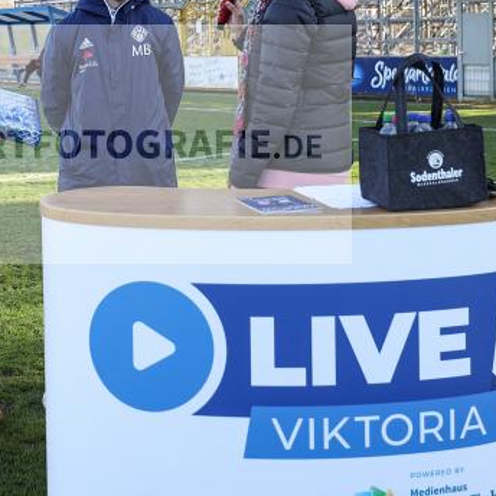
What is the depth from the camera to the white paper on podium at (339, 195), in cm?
263.3
